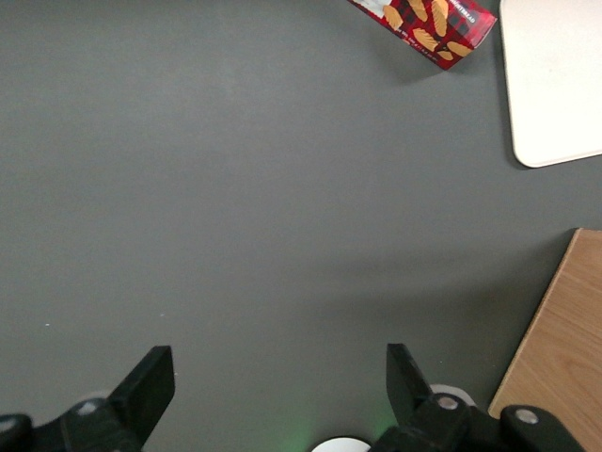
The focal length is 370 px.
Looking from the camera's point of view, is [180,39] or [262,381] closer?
[180,39]

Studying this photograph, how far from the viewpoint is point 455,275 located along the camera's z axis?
1.952ft

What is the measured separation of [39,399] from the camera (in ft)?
2.155

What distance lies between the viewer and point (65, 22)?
21.03 inches

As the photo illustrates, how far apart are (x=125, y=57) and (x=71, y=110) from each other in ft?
0.386

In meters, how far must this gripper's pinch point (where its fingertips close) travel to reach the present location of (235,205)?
0.438

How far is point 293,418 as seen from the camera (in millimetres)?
653

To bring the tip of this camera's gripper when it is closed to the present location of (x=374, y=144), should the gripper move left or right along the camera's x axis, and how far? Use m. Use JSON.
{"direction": "right", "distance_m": 0.121}

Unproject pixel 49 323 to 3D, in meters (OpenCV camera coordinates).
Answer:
(-0.441, 0.160, 0.628)

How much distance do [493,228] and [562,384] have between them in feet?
0.781

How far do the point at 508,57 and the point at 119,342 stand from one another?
769 mm

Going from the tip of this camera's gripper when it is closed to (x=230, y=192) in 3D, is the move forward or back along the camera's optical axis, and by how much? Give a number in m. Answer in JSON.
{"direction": "forward", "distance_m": 0.414}

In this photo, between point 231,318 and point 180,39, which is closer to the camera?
point 180,39

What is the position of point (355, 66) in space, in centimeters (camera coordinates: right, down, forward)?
(7.6, -24.3, 53.8)

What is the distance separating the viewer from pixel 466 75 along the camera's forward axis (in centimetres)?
53.7

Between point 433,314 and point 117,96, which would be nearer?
point 117,96

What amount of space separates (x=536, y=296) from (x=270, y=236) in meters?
0.450

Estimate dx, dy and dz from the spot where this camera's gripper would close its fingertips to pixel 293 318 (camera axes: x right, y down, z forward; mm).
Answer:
(-6, 96, 452)

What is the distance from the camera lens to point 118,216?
589 millimetres

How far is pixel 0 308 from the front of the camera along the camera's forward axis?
0.625m

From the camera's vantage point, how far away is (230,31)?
20.95 inches

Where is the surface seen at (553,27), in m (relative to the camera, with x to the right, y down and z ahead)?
(0.356, -0.289, 0.519)

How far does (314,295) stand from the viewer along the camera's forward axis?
1.990 ft

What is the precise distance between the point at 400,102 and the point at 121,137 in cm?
43.1

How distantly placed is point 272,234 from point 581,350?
47.0 centimetres
